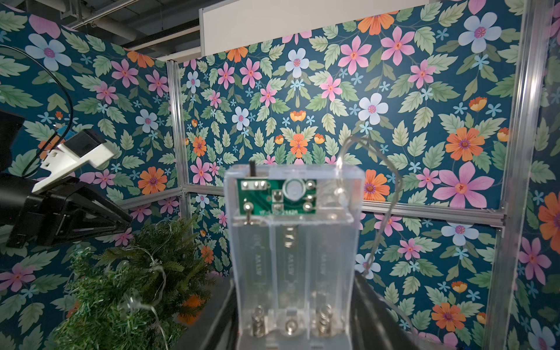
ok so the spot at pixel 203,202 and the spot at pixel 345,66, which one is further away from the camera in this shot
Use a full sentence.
Given the spot at pixel 203,202 and the spot at pixel 345,66, the farther one from the lens is the spot at pixel 203,202.

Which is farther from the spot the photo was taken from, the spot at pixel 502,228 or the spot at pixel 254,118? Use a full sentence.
Ranking the spot at pixel 502,228 and the spot at pixel 254,118 by depth, the farther comes out as the spot at pixel 254,118.

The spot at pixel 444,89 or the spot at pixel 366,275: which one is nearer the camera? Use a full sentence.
Checking the spot at pixel 444,89 against the spot at pixel 366,275, the one with less depth is the spot at pixel 444,89.

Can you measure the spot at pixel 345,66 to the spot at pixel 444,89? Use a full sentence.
distance from the spot at pixel 345,66 to the spot at pixel 444,89 is roughly 10.8 in

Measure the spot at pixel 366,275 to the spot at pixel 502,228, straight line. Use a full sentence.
The Euclidean distance from the spot at pixel 366,275 to the spot at pixel 502,228 measures 15.0 in.

